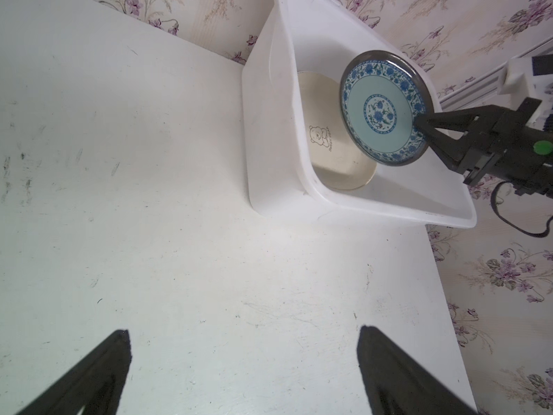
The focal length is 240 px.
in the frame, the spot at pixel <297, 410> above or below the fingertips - below
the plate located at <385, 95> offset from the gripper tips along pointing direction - 30.0 cm
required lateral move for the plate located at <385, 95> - right
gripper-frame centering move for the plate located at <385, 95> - 20.1 cm right and 7.0 cm up
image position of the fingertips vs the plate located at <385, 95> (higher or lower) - lower
